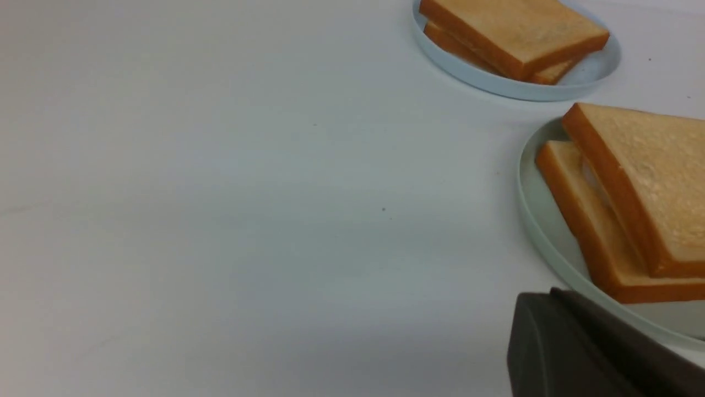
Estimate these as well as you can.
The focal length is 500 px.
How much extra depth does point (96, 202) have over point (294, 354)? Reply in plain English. Just about 0.043 metres.
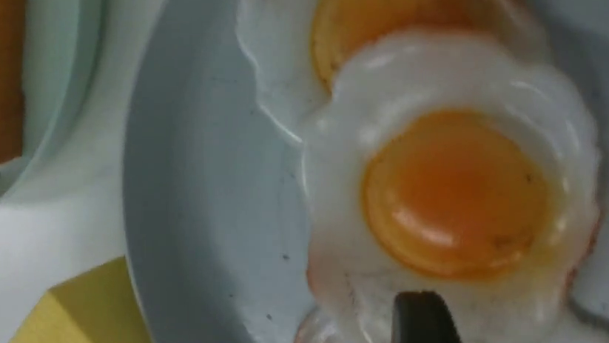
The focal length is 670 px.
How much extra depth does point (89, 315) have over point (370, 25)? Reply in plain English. Just about 0.030 metres.
